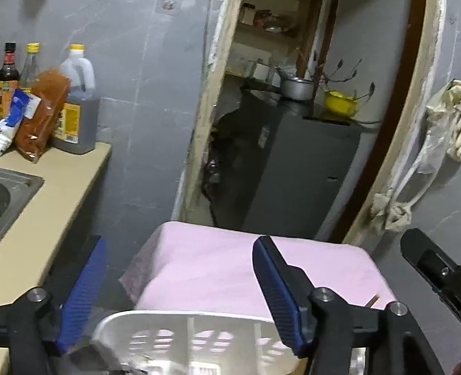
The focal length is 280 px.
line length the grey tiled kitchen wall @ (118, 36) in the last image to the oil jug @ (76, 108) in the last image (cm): 20.3
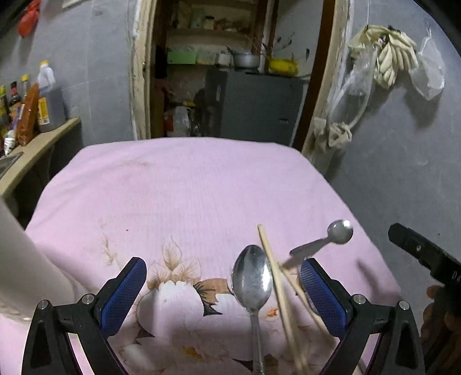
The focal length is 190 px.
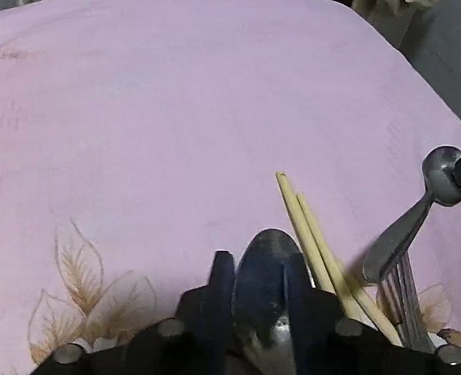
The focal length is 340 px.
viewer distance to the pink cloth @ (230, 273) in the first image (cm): 40.2
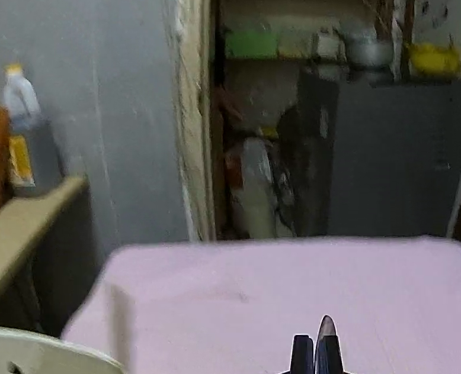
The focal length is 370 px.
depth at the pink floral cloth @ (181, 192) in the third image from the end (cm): 21.9
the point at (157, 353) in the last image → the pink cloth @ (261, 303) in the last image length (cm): 11.2
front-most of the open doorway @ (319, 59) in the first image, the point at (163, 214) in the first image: point at (163, 214) in the first image
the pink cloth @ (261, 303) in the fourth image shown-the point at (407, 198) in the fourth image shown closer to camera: pink cloth @ (261, 303) in the fourth image shown
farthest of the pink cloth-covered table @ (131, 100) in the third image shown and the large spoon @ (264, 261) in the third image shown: pink cloth-covered table
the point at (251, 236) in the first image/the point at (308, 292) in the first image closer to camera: point at (308, 292) in the first image
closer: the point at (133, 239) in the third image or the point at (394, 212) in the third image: point at (133, 239) in the third image
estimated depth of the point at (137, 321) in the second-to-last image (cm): 10.8
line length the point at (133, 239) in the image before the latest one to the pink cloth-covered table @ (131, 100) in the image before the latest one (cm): 7.8
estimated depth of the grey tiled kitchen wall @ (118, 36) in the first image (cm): 53.9
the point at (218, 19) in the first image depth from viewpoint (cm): 57.2
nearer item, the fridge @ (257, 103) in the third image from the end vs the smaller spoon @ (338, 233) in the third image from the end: smaller spoon
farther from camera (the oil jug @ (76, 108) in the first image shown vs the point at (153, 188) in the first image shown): point at (153, 188) in the first image shown
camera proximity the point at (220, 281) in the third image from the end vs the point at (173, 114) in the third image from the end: point at (220, 281) in the third image from the end
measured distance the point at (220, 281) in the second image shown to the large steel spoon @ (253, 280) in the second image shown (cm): 2.7
